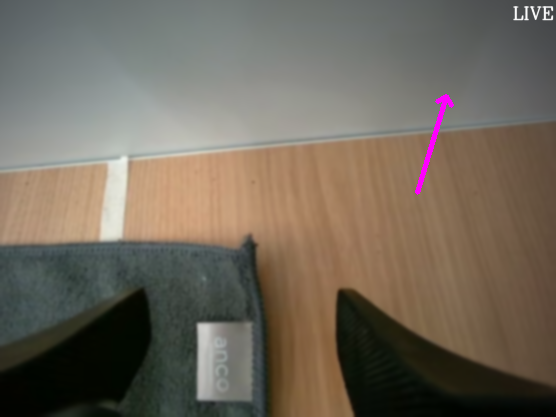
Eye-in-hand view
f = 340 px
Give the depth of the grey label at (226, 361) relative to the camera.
about 142mm
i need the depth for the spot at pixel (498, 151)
about 157mm
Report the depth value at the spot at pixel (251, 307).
about 145mm
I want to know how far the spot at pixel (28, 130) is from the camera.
about 144mm
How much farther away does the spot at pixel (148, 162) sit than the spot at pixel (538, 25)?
about 69mm
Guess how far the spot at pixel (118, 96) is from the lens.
about 125mm
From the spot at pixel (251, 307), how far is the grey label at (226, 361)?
about 25mm
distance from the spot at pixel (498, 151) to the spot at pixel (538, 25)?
about 65mm
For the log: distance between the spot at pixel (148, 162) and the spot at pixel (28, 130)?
about 51mm
